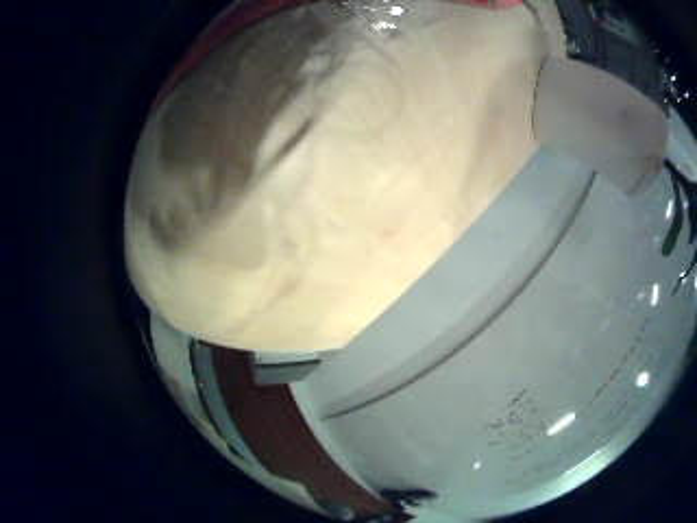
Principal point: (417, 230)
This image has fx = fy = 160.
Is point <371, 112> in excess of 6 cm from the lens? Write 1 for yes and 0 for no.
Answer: 1
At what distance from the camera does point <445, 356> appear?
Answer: 58.0 cm
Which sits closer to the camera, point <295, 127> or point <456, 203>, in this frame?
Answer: point <295, 127>
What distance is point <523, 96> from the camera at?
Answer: 15.2 cm
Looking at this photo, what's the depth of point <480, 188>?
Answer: 21.6 cm
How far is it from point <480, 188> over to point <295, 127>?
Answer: 21.6 cm
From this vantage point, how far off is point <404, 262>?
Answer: 21.1 cm
